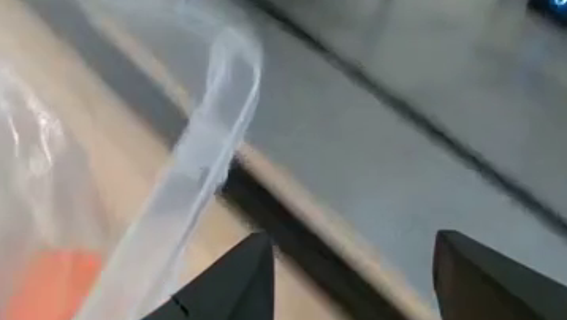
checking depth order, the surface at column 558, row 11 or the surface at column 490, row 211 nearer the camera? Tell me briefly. The surface at column 490, row 211 is closest.
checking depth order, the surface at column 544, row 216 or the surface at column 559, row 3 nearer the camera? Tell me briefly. The surface at column 544, row 216 is closest.
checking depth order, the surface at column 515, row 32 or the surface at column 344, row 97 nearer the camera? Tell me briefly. The surface at column 344, row 97 is closest.
